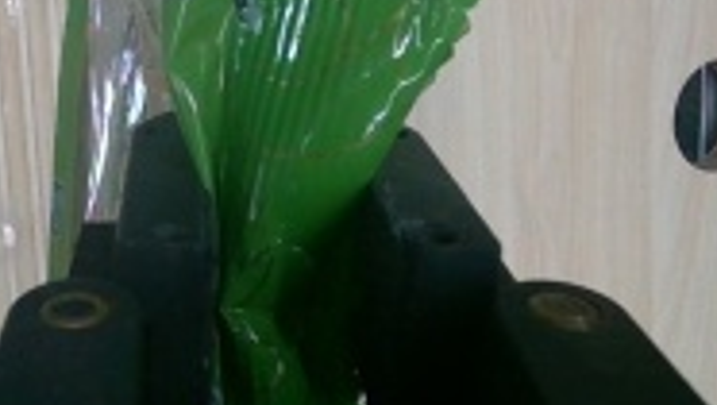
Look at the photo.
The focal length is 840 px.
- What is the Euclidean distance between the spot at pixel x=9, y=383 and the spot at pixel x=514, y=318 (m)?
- 0.042 metres
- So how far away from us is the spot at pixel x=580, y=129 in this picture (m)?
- 0.366 metres
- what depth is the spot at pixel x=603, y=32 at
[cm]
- 36.1 centimetres
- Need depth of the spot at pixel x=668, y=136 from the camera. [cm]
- 38.7 centimetres
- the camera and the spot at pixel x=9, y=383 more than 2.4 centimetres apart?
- yes
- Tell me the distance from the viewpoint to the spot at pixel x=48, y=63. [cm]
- 26.5 centimetres
